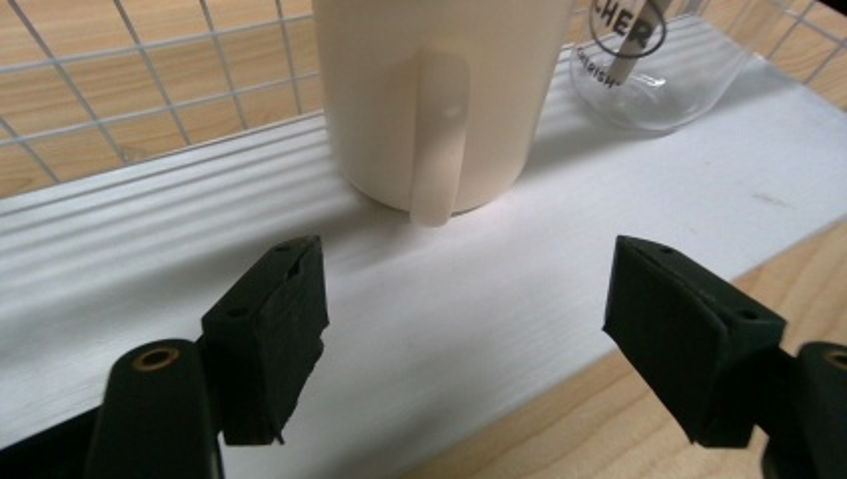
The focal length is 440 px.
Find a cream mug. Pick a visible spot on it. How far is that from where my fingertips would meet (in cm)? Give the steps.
Where the fingertips would meet: pixel (460, 268), depth ≈ 11.4 cm
Cream mug: pixel (436, 64), depth ≈ 10.5 cm
Ahead = object depth - fingertip depth = 10.5 - 11.4 = -0.9 cm
Right of the fingertips ≈ -0.6 cm
Down from the fingertips ≈ -5.0 cm
Distance = √(ahead² + right² + down²) = √((-0.9)² + (-0.6)² + (-5.0)²) = 5.1 cm
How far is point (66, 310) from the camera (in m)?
0.145
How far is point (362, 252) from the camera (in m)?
0.163
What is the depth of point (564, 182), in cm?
18.9
